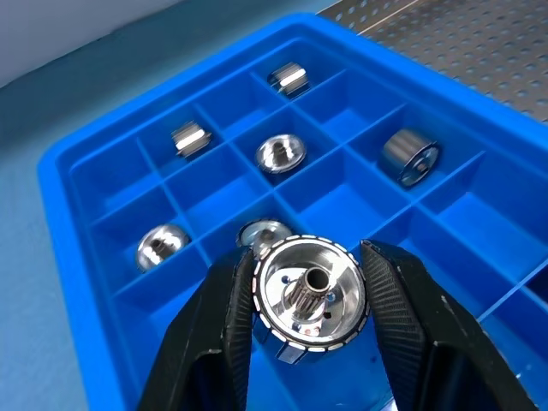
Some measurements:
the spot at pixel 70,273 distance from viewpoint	16.7 cm
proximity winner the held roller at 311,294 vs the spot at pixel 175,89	The held roller at 311,294
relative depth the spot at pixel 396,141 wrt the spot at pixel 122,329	3.7 cm
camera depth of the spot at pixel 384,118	20.8 cm
